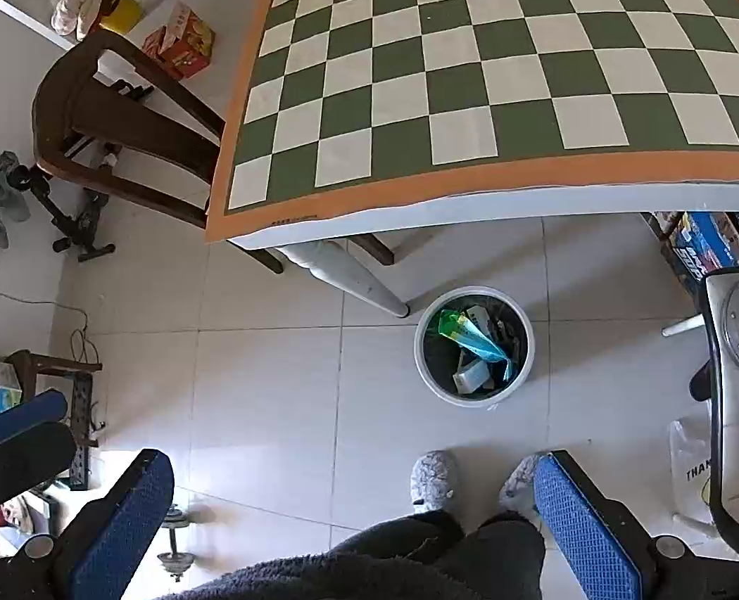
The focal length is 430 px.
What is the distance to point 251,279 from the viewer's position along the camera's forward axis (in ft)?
4.913

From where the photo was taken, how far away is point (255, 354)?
1412 millimetres

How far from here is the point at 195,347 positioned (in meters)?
1.527

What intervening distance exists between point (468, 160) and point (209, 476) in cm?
137.1

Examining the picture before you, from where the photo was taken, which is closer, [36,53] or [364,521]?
[364,521]

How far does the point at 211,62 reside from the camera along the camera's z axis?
79.95 inches

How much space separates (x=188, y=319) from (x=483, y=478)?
1200mm

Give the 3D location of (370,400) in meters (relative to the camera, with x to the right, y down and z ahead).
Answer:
(0.004, 0.287, 1.218)

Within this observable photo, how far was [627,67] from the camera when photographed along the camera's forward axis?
410 millimetres

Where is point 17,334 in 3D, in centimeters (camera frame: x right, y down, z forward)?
(-178.9, 14.0, 167.4)

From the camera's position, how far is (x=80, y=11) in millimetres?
2358

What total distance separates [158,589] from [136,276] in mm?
1388

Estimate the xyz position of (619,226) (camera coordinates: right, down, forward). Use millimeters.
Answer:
(702, -217, 1064)

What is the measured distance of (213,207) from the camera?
0.602 m

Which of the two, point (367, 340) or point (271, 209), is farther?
point (367, 340)

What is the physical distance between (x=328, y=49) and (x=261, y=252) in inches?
32.73

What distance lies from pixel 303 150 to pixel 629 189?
41.0 cm

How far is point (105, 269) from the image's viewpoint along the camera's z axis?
6.273 feet

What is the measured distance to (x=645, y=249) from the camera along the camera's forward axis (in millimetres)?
1021

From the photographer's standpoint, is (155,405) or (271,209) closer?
(271,209)

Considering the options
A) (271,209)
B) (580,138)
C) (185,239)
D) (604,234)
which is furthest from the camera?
(185,239)

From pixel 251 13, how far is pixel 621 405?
256.4 cm

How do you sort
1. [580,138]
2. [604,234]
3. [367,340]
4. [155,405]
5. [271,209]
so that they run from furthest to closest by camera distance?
1. [155,405]
2. [367,340]
3. [604,234]
4. [271,209]
5. [580,138]
